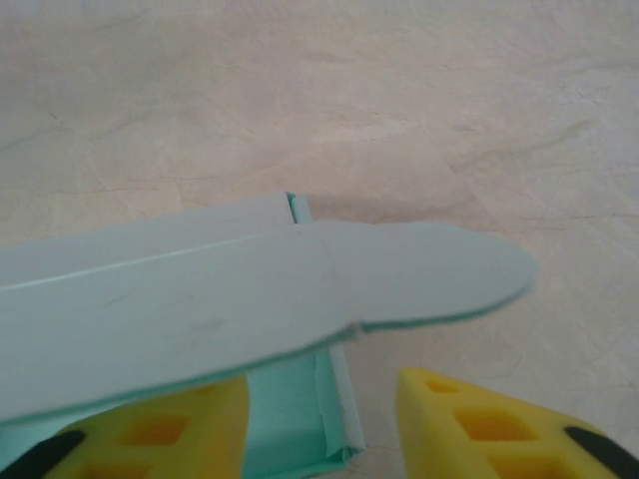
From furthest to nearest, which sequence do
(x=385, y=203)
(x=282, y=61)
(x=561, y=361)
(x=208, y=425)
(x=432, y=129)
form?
(x=282, y=61)
(x=432, y=129)
(x=385, y=203)
(x=561, y=361)
(x=208, y=425)

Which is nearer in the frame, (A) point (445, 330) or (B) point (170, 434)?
(B) point (170, 434)

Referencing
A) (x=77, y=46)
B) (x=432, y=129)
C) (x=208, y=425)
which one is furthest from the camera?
(x=77, y=46)

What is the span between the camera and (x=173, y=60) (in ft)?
0.97

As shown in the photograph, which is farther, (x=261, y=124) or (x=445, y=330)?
(x=261, y=124)

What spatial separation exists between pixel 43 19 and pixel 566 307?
1.474 feet

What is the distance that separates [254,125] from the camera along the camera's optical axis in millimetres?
254

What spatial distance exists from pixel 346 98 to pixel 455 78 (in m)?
0.08

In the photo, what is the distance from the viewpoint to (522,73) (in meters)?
0.26

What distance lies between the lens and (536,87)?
25.6 centimetres

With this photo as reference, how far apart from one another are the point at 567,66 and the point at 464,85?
0.242 feet

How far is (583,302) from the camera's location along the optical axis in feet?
0.58

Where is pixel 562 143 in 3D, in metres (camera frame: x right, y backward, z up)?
(0.146, -0.229, 0.058)

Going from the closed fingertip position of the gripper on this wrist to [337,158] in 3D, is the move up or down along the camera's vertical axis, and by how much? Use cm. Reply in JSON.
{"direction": "up", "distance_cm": 8.4}

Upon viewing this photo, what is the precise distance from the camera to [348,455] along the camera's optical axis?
0.397ft

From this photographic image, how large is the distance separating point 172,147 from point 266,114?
0.209 feet

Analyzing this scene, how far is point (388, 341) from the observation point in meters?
0.17

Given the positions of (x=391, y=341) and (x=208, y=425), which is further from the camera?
(x=391, y=341)

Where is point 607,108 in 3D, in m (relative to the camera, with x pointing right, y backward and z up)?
(0.182, -0.242, 0.083)

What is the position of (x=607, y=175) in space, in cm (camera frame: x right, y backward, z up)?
(16.2, -21.5, 3.6)

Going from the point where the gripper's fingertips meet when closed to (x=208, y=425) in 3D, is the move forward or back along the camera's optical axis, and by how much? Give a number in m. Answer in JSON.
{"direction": "back", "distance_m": 0.027}

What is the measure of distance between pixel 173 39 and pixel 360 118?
0.18 metres

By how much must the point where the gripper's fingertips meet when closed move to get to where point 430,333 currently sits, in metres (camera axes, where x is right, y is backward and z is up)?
(0.050, -0.082, -0.007)

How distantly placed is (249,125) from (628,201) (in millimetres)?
221

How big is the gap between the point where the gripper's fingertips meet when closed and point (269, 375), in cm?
8.3

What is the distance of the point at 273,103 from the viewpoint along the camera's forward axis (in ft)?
0.86

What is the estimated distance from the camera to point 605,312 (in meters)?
0.17
